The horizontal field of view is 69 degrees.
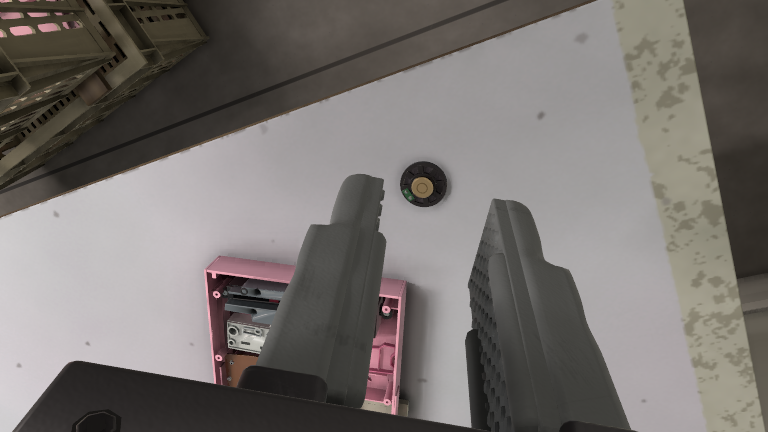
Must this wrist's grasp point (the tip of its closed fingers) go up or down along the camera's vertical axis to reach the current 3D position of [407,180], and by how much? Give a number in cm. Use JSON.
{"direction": "up", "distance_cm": 2.6}

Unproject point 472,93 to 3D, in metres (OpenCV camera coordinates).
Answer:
(0.050, -0.070, 0.318)

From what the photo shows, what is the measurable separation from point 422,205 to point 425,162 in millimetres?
28

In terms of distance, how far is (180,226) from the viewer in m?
0.39

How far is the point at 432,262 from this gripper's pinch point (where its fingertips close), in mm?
212

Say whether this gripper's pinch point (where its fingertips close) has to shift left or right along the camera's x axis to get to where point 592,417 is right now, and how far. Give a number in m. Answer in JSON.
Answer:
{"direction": "right", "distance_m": 0.019}

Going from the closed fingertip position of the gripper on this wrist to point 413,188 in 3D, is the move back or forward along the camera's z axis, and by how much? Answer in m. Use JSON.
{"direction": "forward", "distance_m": 0.184}

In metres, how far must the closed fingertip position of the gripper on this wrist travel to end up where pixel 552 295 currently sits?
0.05

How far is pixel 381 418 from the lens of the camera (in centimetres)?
6.5

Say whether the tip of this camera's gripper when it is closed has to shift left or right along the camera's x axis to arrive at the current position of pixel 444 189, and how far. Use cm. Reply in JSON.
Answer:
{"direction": "right", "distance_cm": 2.5}

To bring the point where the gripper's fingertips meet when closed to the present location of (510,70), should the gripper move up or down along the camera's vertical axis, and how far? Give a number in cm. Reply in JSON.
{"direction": "up", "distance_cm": 8.5}

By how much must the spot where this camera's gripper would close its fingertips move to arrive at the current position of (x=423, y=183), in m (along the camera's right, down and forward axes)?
(0.012, -0.024, 0.182)

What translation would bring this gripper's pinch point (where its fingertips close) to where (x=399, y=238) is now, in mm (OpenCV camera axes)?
(-2, 10, 208)

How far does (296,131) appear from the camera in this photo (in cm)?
34.7

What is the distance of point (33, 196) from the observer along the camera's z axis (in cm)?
134.1

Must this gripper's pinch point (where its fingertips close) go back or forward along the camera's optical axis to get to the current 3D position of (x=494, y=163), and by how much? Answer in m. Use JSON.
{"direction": "forward", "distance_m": 0.178}

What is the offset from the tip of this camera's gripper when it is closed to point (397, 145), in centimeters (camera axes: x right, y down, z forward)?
(-0.4, -4.7, 18.5)

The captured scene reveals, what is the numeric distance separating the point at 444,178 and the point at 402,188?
0.088 ft

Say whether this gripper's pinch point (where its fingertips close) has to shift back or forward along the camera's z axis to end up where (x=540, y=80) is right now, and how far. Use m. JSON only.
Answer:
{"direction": "forward", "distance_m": 0.155}

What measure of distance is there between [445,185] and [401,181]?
27mm
